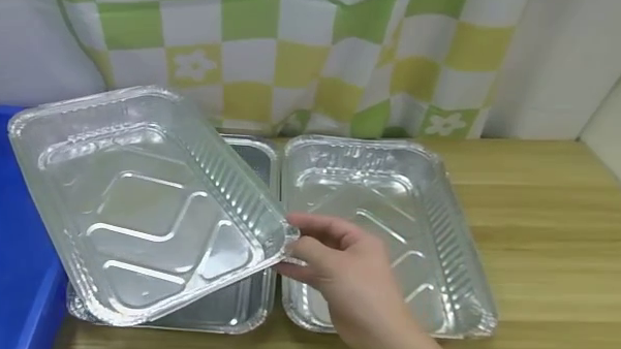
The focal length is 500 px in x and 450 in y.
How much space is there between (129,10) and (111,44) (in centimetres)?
5.6

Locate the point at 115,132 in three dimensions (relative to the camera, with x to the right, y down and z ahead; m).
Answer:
(-0.245, -0.059, 0.599)

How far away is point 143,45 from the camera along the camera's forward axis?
602 mm

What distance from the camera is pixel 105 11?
0.558 m

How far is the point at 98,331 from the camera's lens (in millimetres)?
492

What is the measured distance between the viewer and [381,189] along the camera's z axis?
0.729 meters

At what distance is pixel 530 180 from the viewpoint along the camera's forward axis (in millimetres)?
768

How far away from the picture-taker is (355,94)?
0.698 m

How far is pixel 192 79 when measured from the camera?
0.663 meters

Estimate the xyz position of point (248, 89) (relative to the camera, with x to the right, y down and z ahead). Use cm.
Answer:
(-8.8, -13.1, 69.3)

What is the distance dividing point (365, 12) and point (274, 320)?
0.400m

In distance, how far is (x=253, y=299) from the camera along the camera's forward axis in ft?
1.796

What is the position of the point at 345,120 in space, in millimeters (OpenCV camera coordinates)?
(48, -86, 740)

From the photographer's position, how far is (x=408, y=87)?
757mm
